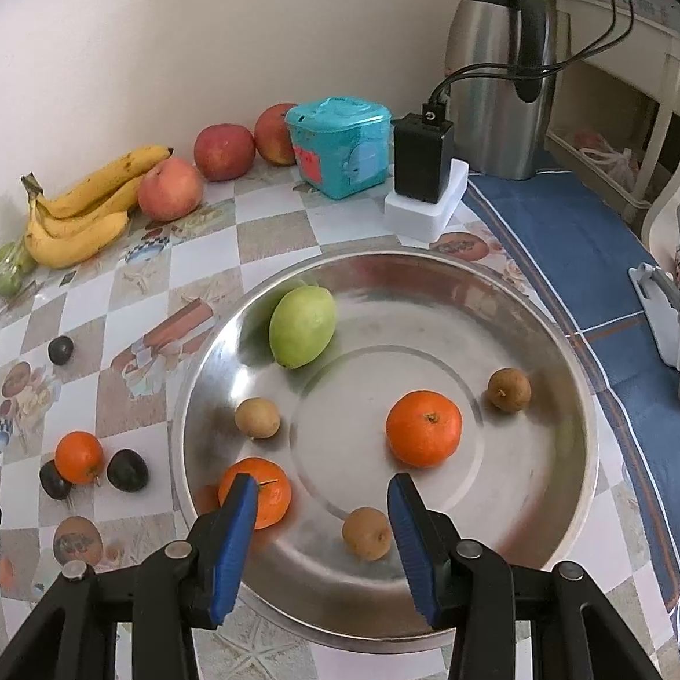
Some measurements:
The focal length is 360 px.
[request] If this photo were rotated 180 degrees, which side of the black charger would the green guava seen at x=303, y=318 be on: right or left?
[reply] right
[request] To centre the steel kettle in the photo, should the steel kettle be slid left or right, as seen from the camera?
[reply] left
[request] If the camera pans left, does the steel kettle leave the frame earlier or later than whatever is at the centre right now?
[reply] earlier
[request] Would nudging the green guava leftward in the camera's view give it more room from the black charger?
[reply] yes
